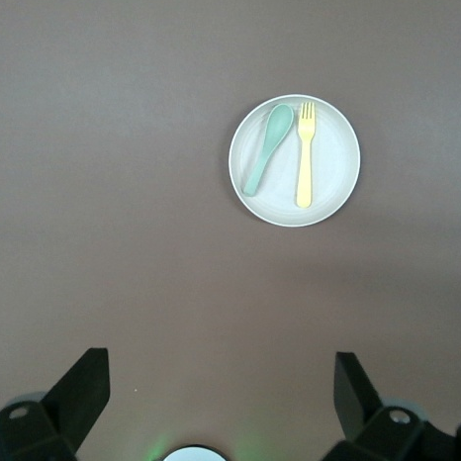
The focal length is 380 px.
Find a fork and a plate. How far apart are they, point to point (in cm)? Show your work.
Fork: at (308, 108), depth: about 58.3 cm
Plate: at (334, 144), depth: about 59.8 cm
Offset across the image: about 6.9 cm
Depth offset = 59.8 - 58.3 = 1.5 cm
Distance = sqrt(offset across the image^2 + depth offset^2) = sqrt(6.9^2 + 1.5^2) = 7.1 cm
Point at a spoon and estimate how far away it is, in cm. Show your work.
Position in the image: (281, 116)
Opposite edges: (254, 194), (285, 105)
Apparent span = sqrt((285 - 254)^2 + (194 - 105)^2) = 94 px
Physical span: about 14.3 cm
Distance = focal length * physical span / apparent span = 380 * 14.3 / 94 = 57.8 cm
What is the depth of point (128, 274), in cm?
64.8
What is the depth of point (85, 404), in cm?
12.8
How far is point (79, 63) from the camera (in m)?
0.58
